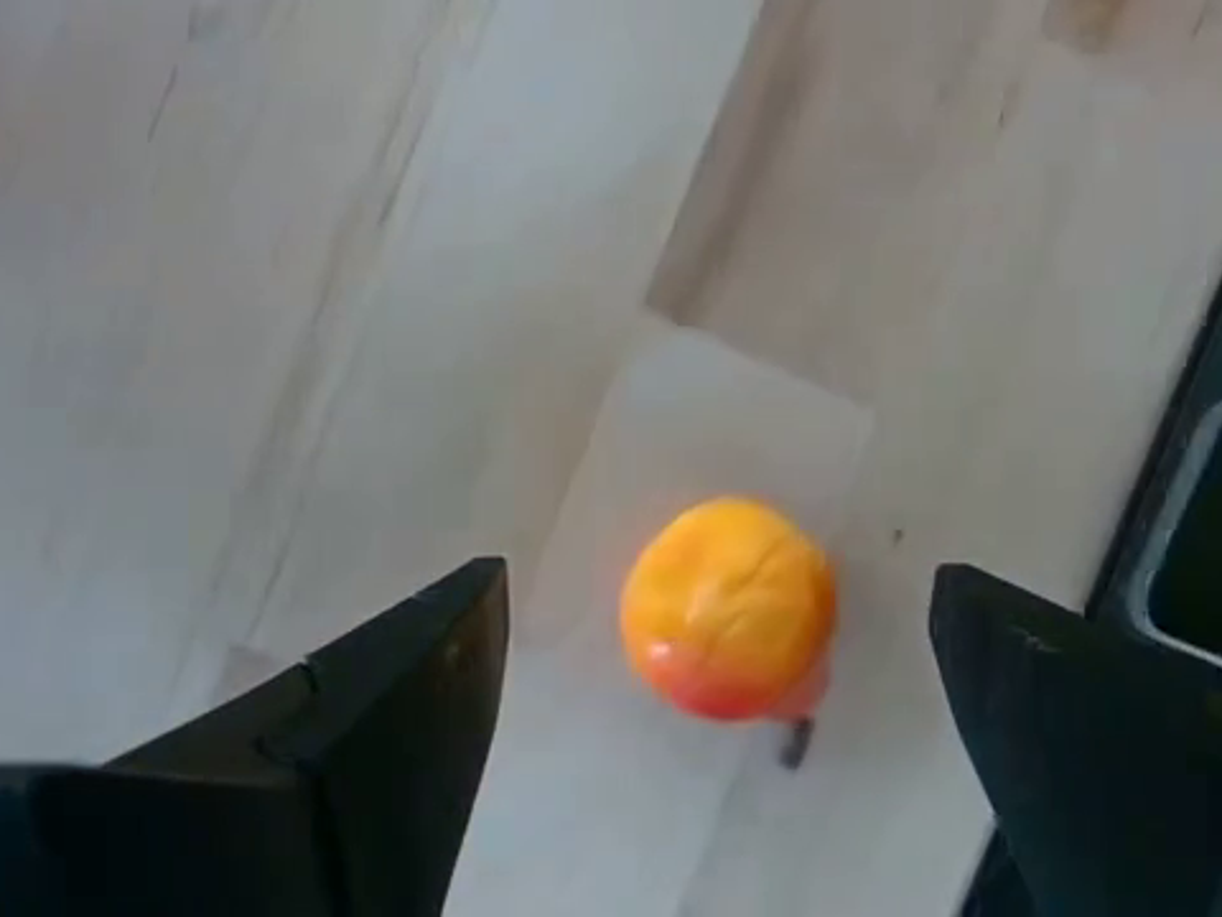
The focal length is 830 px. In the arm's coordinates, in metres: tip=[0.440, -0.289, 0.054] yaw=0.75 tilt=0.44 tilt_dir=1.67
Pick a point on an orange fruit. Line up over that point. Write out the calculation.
Orange fruit: pixel (729, 584)
Spot straight below the gripper: (710, 605)
Offset right in the picture ≈ 0.003 m
Offset up in the picture ≈ 0.003 m
Picture right, in the arm's axes = (cos(yaw), sin(yaw)) = (cos(0.75), sin(0.75)) = (0.732, 0.682)
Picture up, in the arm's axes = (-sin(yaw), cos(yaw)) = (-0.682, 0.732)
Move = offset right × picture right + offset up × picture up = 0.003 × (0.732, 0.682) + 0.003 × (-0.682, 0.732) = (0.000, 0.004) m
New position = tip + move = (0.440, -0.289) + (0.000, 0.004) = (0.440, -0.285) m
Distance to move = √(0.000² + 0.004²) = 0.004 m
Lined up before moving (within 0.02 m)? 0.004 < 0.02, so yes
